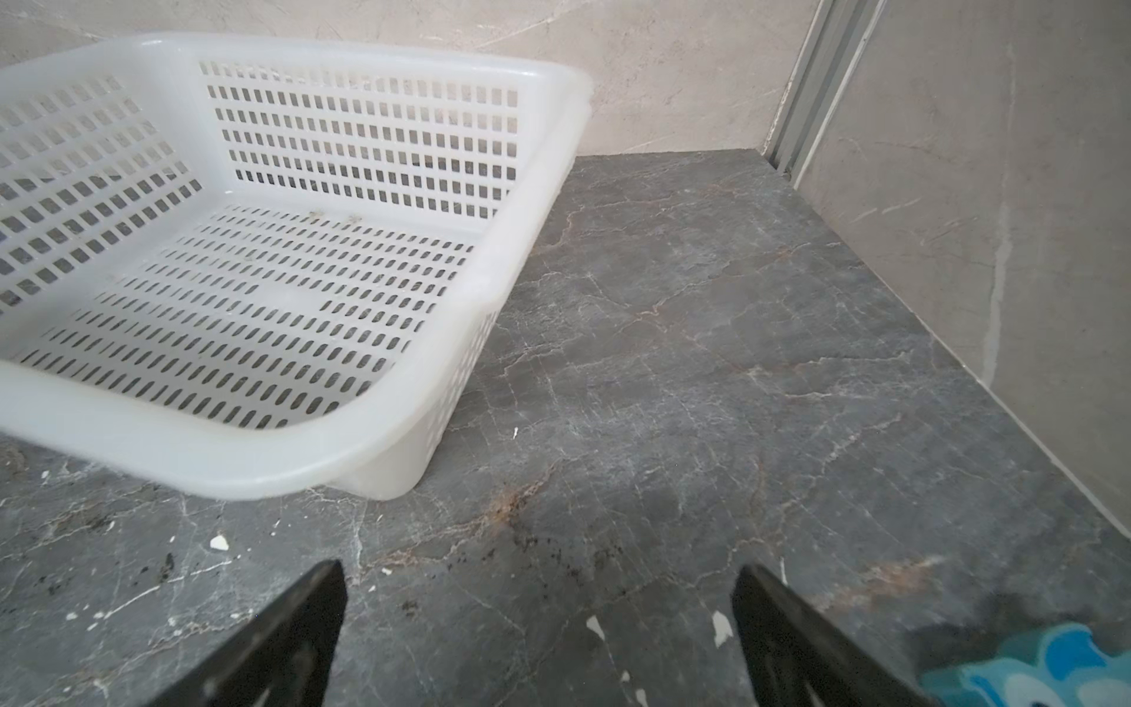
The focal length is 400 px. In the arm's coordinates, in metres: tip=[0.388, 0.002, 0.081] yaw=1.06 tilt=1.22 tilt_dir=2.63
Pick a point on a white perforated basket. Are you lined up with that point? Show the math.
White perforated basket: pixel (273, 210)
Where the gripper would land if it went straight down: (546, 641)
Gap right in the picture ≈ -0.225 m
Gap up in the picture ≈ 0.272 m
Picture right, in the arm's axes = (cos(yaw), sin(yaw)) = (cos(1.06), sin(1.06)) = (0.489, 0.872)
Picture up, in the arm's axes = (-sin(yaw), cos(yaw)) = (-0.872, 0.489)
Move = gap right × picture right + gap up × picture up = -0.225 × (0.489, 0.872) + 0.272 × (-0.872, 0.489) = (-0.347, -0.063) m
Goal = tip + move = (0.388, 0.002) + (-0.347, -0.063) = (0.041, -0.061) m
Length of the move = √((-0.347)² + (-0.063)²) = 0.353 m
Lined up (within 0.02 m)? 0.353 ≥ 0.02, so no
